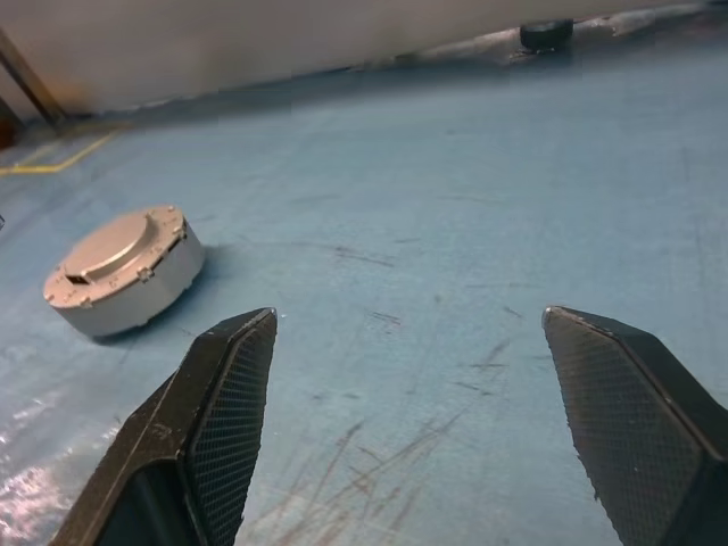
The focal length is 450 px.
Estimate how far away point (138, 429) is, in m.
0.06
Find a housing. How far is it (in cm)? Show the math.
Position in the image: (124, 270)
Opposite edges: (64, 318), (189, 226)
Span in the image = √((189 - 64)² + (318 - 226)²) = 155 px
Real span ≈ 9.3 cm
Distance from the camera = focal length · real span / span in the image = 450 · 9.3 / 155 = 27.0 cm
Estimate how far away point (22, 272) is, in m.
0.44
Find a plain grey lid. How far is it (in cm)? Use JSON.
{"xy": [115, 245], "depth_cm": 28.2}
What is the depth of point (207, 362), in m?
0.07
